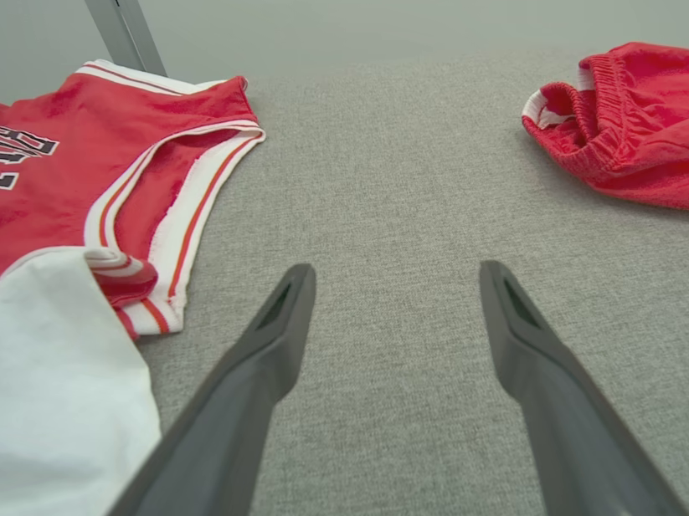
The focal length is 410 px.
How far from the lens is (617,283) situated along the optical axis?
179 mm

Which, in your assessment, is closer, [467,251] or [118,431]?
[118,431]

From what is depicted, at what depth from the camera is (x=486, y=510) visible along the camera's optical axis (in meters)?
0.13

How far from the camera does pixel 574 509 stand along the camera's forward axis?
0.06m

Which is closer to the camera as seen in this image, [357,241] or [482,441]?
[482,441]

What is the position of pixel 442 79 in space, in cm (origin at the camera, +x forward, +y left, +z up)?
(34.7, -8.5, 15.5)

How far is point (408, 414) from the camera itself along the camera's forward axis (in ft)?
0.50

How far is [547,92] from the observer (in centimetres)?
24.9

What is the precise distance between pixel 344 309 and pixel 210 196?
11.1cm

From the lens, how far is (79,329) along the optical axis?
161mm

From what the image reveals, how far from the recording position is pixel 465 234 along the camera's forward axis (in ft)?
0.68

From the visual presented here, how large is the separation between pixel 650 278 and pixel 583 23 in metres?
0.69

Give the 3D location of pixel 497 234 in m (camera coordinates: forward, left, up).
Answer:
(0.205, -0.078, 0.012)

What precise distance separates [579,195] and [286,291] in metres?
0.19

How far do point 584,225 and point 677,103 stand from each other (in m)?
0.13

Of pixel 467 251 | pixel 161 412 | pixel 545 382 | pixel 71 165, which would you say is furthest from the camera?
pixel 71 165

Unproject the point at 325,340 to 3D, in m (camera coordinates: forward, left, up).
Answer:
(0.175, 0.008, -0.035)

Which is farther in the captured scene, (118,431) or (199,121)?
(199,121)

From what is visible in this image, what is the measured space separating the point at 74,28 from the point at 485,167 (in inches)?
27.62

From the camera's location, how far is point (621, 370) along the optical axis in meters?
0.15

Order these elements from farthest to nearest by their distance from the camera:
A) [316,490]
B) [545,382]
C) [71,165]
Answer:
[71,165]
[316,490]
[545,382]

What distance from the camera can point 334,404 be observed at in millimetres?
158

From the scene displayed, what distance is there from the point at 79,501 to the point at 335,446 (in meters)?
0.09
